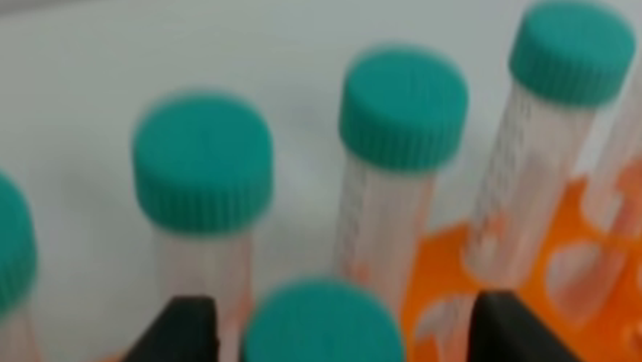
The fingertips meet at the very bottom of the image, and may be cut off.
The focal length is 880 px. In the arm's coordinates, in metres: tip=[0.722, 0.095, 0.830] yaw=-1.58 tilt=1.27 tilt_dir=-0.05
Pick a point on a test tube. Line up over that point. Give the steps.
Test tube: pixel (405, 96)
Going straight down, the gripper lands at: (346, 356)
Gap right in the picture ≈ 0.009 m
Gap up in the picture ≈ 0.041 m
Picture right, in the arm's axes = (cos(yaw), sin(yaw)) = (cos(-1.58), sin(-1.58)) = (-0.009, -1.000)
Picture up, in the arm's axes = (-sin(yaw), cos(yaw)) = (1.000, -0.009)
Move = gap right × picture right + gap up × picture up = 0.009 × (-0.009, -1.000) + 0.041 × (1.000, -0.009) = (0.041, -0.009) m
Goal = tip + move = (0.722, 0.095) + (0.041, -0.009) = (0.763, 0.086) m
Length of the move = √(0.041² + (-0.009)²) = 0.042 m
Lined up already (within 0.02 m)? 0.042 ≥ 0.02, so no
